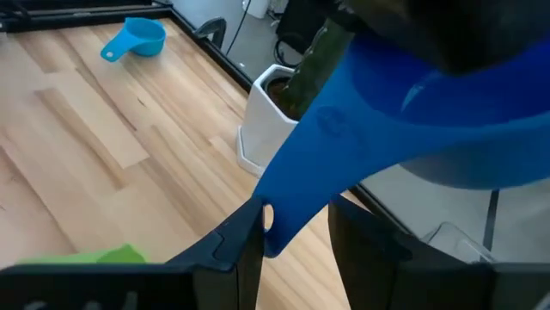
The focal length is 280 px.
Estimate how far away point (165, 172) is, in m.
0.40
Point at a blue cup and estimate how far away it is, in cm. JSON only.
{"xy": [140, 38], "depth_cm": 51.5}
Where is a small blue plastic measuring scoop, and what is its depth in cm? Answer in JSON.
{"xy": [367, 124], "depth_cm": 7.7}
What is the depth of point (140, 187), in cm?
37.5
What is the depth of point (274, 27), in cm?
291.7
